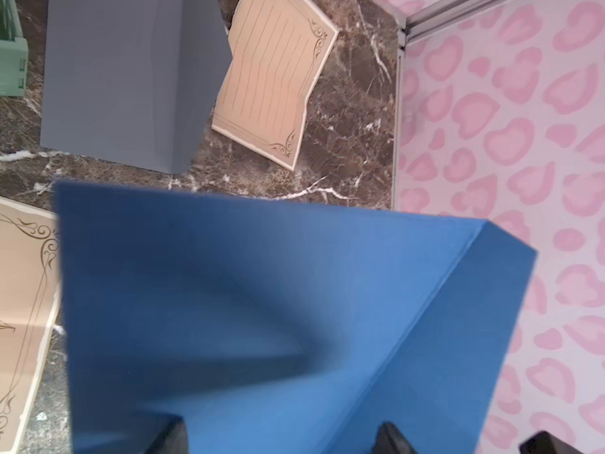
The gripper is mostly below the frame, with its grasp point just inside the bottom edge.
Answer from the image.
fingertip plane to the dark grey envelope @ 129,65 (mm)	284
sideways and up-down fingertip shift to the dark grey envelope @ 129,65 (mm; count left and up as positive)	+141, +99
